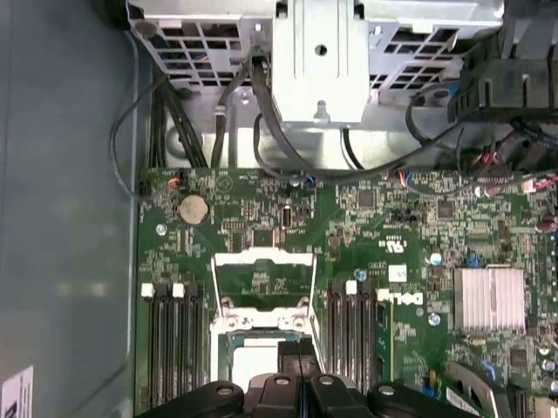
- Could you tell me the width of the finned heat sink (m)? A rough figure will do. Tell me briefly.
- Around 0.05 meters across.
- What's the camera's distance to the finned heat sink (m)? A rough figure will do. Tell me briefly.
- Around 0.24 meters.
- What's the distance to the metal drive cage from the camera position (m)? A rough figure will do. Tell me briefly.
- 0.17 meters.
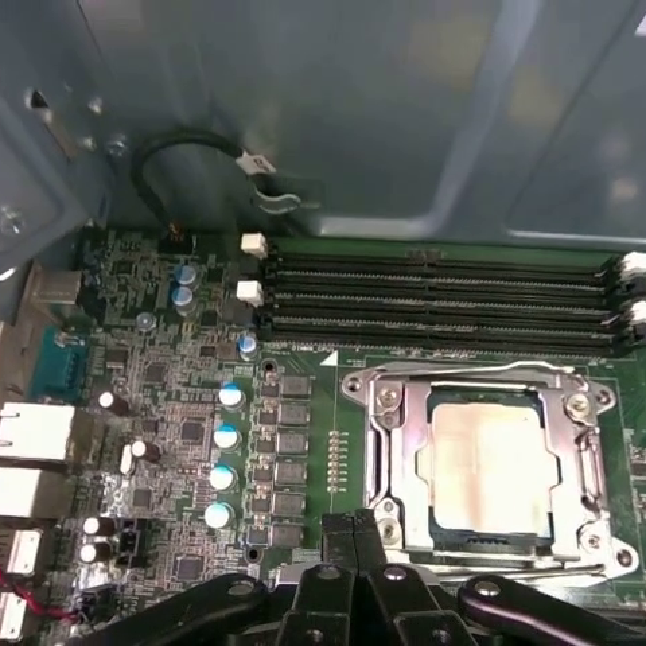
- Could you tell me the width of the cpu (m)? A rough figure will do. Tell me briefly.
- Around 0.05 meters across.
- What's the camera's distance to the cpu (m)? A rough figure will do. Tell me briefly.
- Around 0.18 meters.
